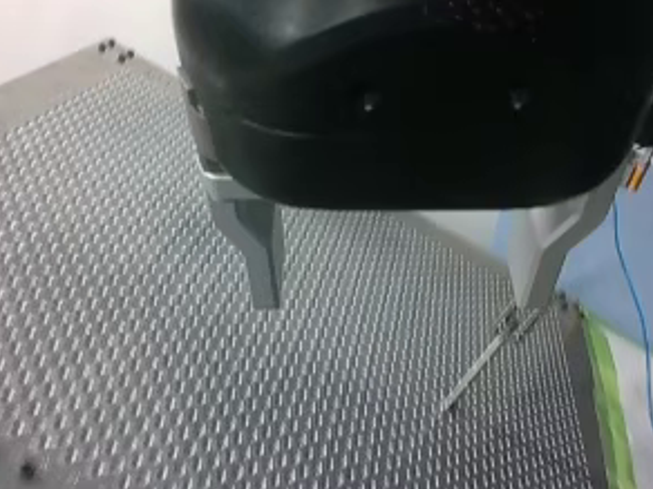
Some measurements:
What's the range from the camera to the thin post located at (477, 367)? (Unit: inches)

26.3 inches

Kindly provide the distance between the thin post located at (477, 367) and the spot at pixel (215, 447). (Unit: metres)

0.279 metres

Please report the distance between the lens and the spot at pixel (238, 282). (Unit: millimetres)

702 millimetres

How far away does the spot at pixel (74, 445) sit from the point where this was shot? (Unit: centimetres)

47.2 centimetres

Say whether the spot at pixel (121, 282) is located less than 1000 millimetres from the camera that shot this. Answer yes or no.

yes

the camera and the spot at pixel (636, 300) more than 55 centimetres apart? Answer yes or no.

yes

